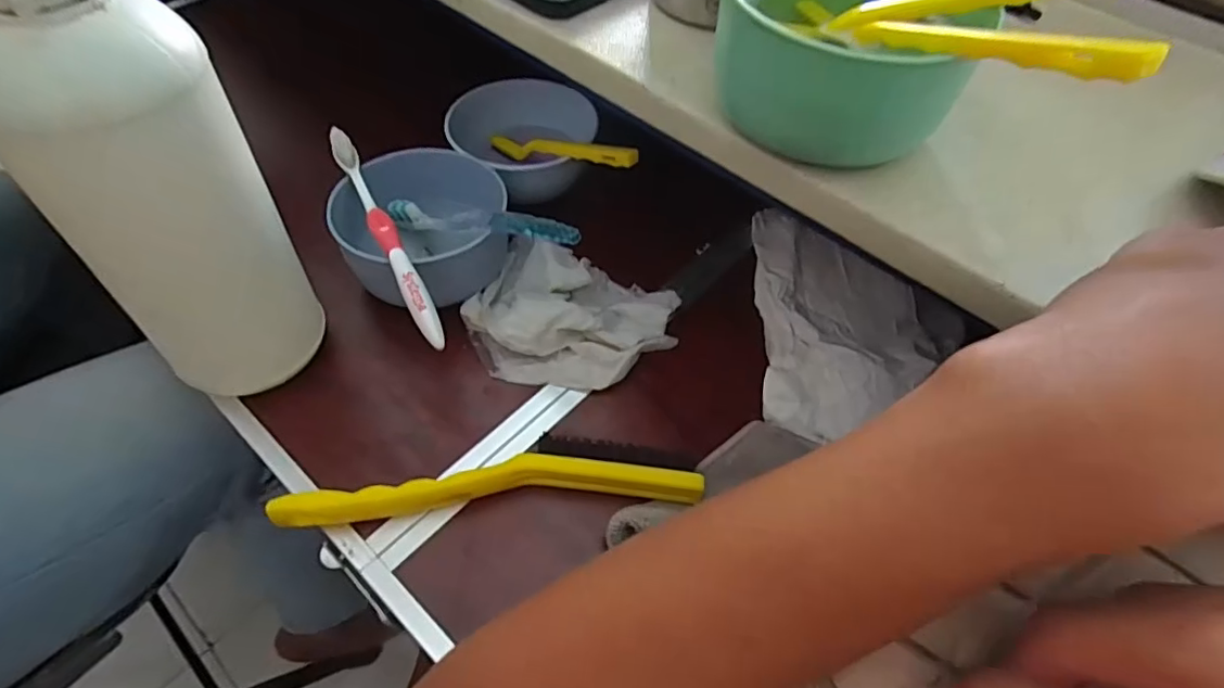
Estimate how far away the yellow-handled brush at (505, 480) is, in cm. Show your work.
Edge pixels: (266, 502), (702, 474)
True size parallel to the image plane: about 23.6 cm
Size in pixels = sqrt((702 - 266)^2 + (502 - 474)^2) = 437 px
Focal length: about 610 px
Distance from the camera = focal length * true size / size in pixels = 610 * 23.6 / 437 = 32.9 cm
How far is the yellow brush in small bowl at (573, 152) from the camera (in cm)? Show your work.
Edge pixels: (492, 147), (638, 157)
True size parallel to the image plane: about 10.6 cm
Size in pixels = sqrt((638 - 492)^2 + (157 - 147)^2) = 146 px
Distance from the camera = focal length * true size / size in pixels = 610 * 10.6 / 146 = 44.3 cm
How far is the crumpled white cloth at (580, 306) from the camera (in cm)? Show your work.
Edge pixels: (461, 305), (679, 305)
True size parallel to the image plane: about 14.0 cm
Size in pixels = 679 - 461 = 218 px
Distance from the camera = focal length * true size / size in pixels = 610 * 14.0 / 218 = 39.2 cm
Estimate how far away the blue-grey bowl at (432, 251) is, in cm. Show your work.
Edge pixels: (325, 206), (505, 206)
True size parallel to the image plane: about 12.0 cm
Size in pixels = 505 - 325 = 180 px
Distance from the camera = focal length * true size / size in pixels = 610 * 12.0 / 180 = 40.7 cm
